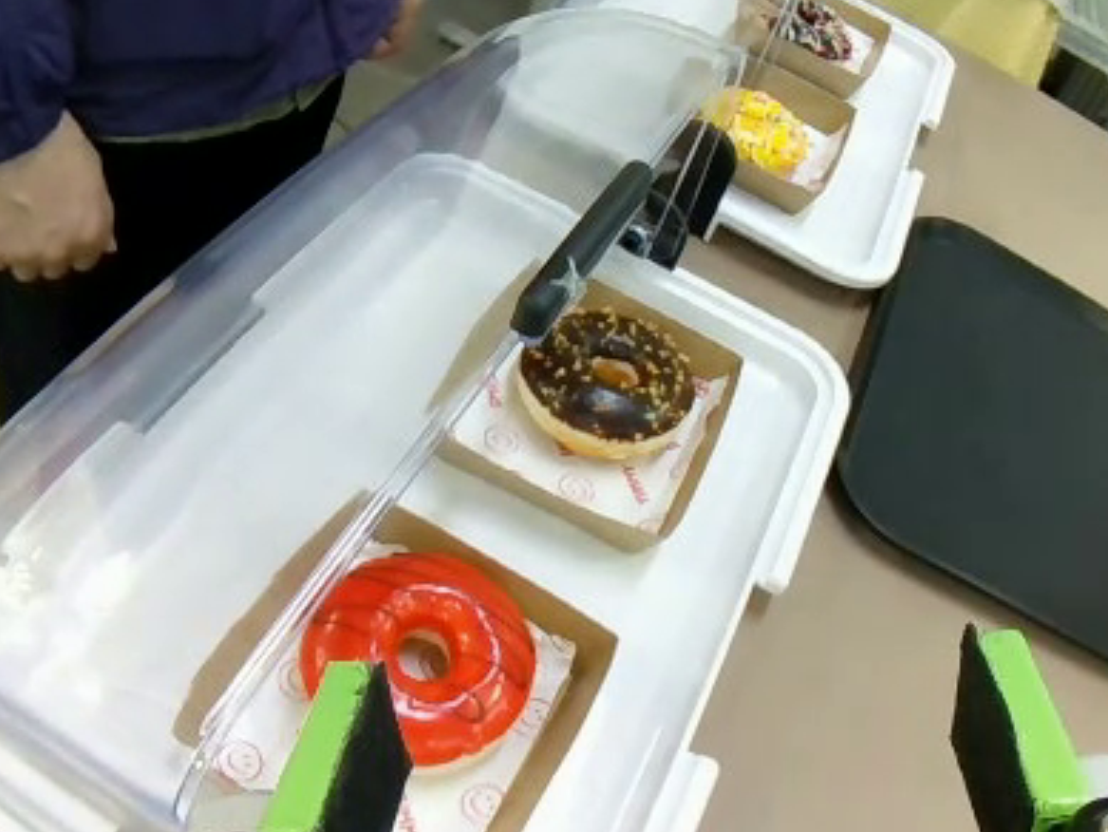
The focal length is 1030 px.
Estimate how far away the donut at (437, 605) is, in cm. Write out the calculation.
Actual span ≈ 9.0 cm
Edges: (332, 591), (519, 716)
Apparent span = √((519 − 332)² + (716 − 591)²) = 225 px
Depth = focal length × actual span / apparent span = 1030 × 9.0 / 225 = 41.2 cm
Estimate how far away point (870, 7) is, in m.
0.98
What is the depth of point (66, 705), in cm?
36.2
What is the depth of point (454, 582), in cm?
41.1
